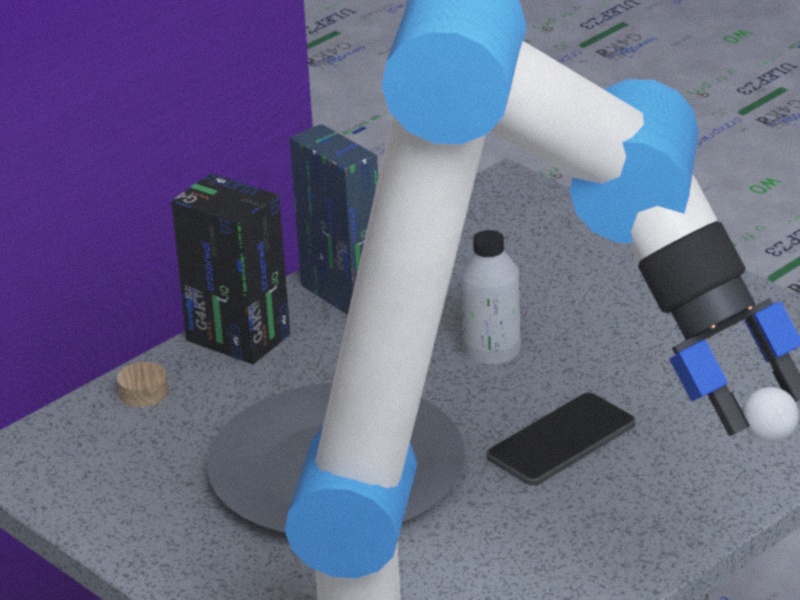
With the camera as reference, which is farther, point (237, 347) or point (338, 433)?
point (237, 347)

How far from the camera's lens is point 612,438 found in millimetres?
2520

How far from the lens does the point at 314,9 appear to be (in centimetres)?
486.0

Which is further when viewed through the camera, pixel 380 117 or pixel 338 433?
pixel 380 117

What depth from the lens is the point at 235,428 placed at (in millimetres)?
2543

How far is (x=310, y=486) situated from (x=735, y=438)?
1.884 feet

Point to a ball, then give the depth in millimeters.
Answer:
[770, 415], 2010 millimeters

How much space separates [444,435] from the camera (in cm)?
252.0

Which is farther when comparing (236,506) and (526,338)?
(526,338)

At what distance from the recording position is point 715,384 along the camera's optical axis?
6.604 ft

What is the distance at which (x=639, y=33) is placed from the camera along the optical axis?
4727 mm

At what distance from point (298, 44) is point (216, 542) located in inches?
36.14

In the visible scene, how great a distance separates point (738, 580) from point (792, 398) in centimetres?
145.8

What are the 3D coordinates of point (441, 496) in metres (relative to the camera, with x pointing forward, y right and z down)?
(2.437, 0.038, 0.179)

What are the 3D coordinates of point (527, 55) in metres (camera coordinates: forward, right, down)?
(1.914, 0.091, -0.175)

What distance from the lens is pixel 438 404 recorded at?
258.5cm

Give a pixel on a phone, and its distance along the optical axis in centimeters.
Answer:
(560, 438), 251.6 centimeters

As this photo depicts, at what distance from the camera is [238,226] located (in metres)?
2.568

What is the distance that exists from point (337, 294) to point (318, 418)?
7.81 inches
